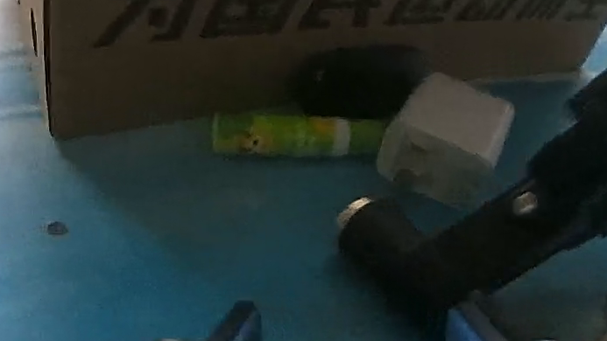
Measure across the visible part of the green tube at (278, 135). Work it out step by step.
Physical size ≈ 6.8 cm
Edge pixels: (210, 132), (381, 140)
Size in pixels = sqrt((381 - 210)^2 + (140 - 132)^2) = 171 px
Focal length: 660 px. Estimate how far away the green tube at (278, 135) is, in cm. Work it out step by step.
Depth = focal length * physical size / size in pixels = 660 * 6.8 / 171 = 26.2 cm
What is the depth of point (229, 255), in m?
0.212
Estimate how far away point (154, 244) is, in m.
0.208
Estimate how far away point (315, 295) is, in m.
0.208
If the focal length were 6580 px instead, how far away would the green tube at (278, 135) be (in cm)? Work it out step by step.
Depth = focal length * physical size / size in pixels = 6580 * 6.8 / 171 = 261.7 cm
